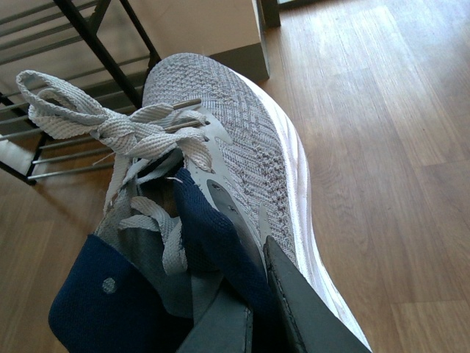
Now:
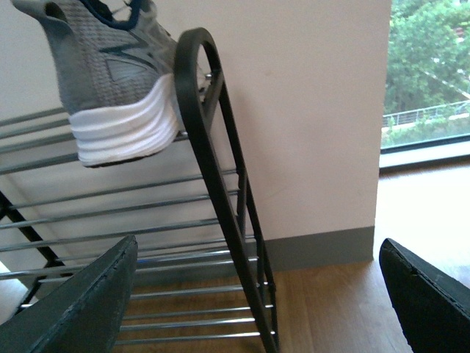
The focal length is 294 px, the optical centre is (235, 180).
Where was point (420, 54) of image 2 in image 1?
out of view
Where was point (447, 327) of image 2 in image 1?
on the gripper
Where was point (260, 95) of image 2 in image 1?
out of view
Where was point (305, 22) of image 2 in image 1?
out of view
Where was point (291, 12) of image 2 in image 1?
out of view
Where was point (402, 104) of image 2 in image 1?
out of view
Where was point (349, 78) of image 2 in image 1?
out of view
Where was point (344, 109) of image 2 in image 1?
out of view
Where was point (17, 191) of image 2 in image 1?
out of view
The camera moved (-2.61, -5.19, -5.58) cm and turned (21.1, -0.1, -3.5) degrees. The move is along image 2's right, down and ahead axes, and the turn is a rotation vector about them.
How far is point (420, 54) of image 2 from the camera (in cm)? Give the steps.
Same point in image 1: out of view, so can't triangulate
Depth by eye: about 88.9 cm
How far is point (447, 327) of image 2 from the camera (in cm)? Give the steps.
Same point in image 1: it moves with the camera, so can't triangulate
Depth by eye: about 7.2 cm
